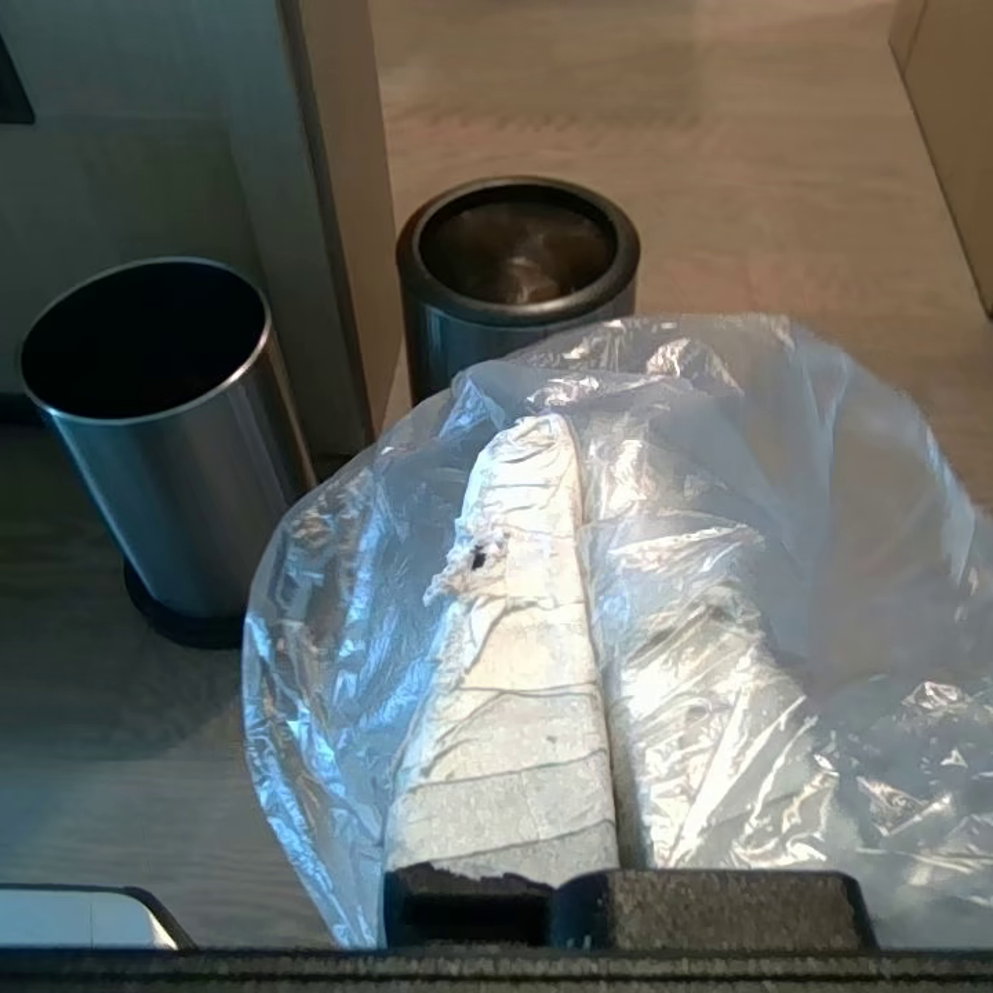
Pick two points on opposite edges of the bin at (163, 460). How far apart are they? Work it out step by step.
True span ~ 18.1 cm
Endpoints: (91, 497), (290, 396)
Span in pixels = sqrt((290 - 91)**2 + (497 - 396)**2) = 223 px
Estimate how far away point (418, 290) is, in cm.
73.9
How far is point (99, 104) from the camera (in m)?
0.716
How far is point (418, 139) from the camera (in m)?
1.453
